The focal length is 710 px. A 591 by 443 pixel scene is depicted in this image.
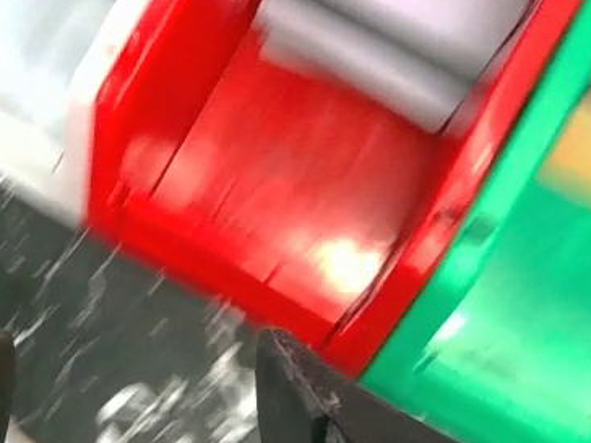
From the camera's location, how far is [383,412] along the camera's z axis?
0.318 feet

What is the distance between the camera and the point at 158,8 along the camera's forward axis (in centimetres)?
23.6

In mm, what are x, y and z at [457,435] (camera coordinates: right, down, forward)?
(55, 75, 255)

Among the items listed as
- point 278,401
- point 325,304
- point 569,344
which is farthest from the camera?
point 569,344

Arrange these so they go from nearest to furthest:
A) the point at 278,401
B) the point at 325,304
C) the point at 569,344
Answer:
the point at 278,401 → the point at 325,304 → the point at 569,344

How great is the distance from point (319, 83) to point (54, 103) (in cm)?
11.9

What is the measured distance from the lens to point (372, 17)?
11.37 inches

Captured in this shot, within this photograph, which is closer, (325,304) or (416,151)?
(325,304)

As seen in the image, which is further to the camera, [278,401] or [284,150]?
[284,150]

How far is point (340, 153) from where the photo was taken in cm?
29.9

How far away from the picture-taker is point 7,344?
13.4 centimetres

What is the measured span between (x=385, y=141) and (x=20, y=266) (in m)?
0.17

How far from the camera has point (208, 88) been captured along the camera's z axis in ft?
0.97

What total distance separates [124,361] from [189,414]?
0.04 meters

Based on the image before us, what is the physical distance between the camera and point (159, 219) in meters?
0.26

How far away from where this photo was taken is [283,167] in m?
0.30

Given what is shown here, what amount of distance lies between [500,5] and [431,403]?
152mm

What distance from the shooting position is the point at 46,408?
29.0 cm

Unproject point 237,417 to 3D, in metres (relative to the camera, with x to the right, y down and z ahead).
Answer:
(-0.024, 0.081, 0.288)

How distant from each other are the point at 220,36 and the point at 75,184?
83 mm

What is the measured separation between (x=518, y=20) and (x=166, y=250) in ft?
0.52

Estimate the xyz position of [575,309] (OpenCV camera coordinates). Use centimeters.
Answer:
(10.3, 3.4, 28.6)

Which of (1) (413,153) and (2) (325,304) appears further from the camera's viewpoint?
(1) (413,153)
